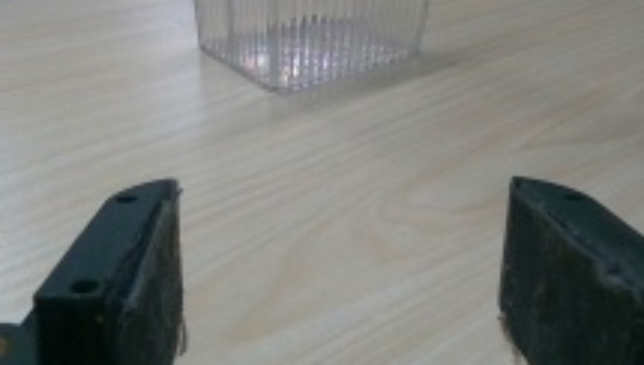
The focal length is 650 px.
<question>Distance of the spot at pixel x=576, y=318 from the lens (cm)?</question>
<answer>8.2 centimeters</answer>
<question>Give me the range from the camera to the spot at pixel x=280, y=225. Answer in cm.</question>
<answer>22.4 centimeters</answer>
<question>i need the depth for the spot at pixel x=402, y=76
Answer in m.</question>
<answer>0.343 meters</answer>
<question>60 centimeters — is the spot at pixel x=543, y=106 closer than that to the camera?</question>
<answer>Yes</answer>
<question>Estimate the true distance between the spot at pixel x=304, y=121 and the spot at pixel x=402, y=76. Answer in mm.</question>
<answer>77 millimeters</answer>
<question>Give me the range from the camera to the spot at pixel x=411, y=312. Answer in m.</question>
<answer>0.191 meters</answer>
